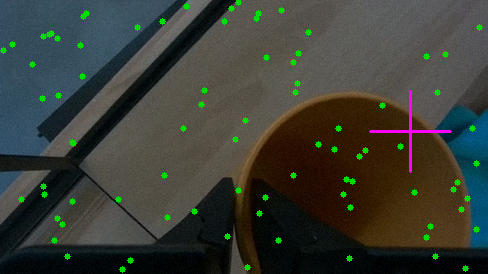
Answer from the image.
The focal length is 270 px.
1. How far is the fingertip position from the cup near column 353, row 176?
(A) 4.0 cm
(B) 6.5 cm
(B) 6.5 cm
